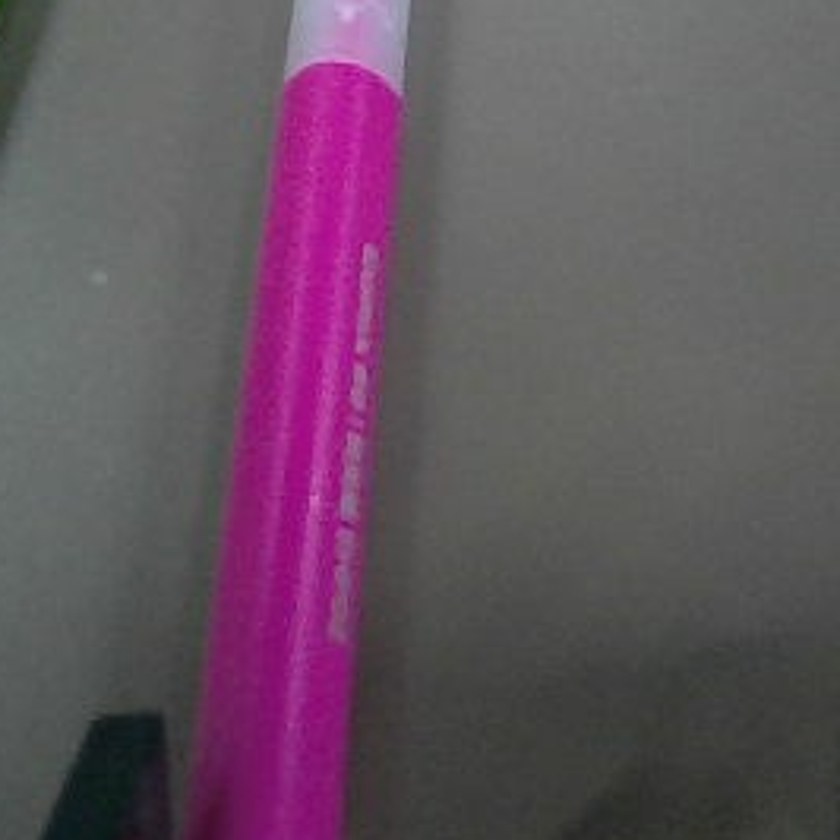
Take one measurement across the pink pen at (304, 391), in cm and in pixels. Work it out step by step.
Real size ≈ 1.5 cm
Endpoints: (243, 386), (375, 398)
Apparent size = sqrt((375 - 243)^2 + (398 - 386)^2) = 133 px
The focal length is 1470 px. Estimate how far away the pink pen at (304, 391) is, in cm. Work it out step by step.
Distance = focal length * real size / apparent size = 1470 * 1.5 / 133 = 16.6 cm
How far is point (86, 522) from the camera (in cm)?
17.3
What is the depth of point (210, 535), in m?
0.17
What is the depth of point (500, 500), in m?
0.17
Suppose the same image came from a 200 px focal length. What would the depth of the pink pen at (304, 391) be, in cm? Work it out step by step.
Distance = focal length * real size / apparent size = 200 * 1.5 / 133 = 2.3 cm
